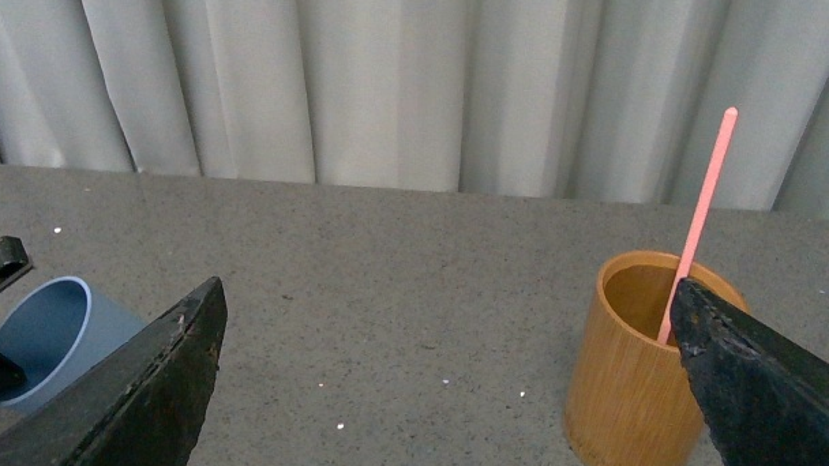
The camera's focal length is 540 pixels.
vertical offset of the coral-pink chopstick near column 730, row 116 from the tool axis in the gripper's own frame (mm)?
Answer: 62 mm down
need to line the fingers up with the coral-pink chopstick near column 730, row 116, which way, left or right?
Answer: right
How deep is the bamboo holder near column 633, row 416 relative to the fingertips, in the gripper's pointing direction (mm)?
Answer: 120 mm
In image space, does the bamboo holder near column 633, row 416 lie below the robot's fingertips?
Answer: yes
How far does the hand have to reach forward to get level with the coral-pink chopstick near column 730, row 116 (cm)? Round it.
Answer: 22 cm
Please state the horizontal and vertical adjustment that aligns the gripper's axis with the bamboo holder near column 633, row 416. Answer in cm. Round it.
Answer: 13 cm to the right, then 21 cm down
